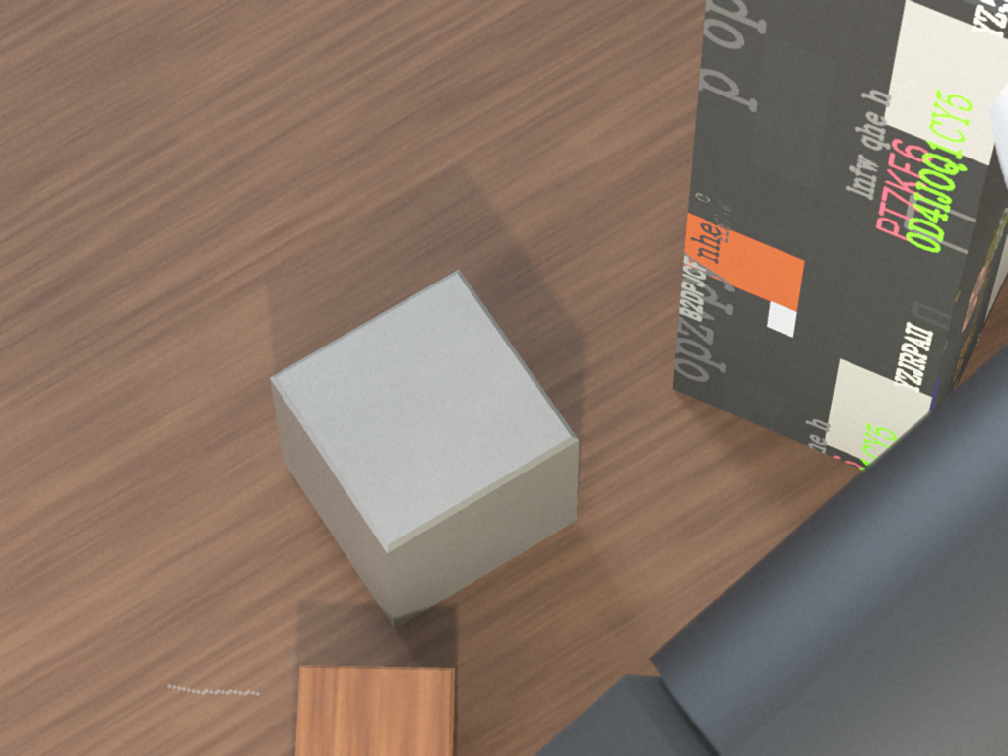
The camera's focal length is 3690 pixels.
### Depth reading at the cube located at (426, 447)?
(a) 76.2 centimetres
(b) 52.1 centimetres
a

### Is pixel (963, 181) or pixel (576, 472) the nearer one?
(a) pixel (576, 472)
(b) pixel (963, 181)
b

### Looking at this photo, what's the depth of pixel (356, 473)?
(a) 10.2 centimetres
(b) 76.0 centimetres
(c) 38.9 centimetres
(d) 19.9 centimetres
b

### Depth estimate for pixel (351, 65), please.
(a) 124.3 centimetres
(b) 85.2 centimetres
b

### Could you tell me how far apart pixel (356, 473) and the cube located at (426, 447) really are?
1.6 centimetres.

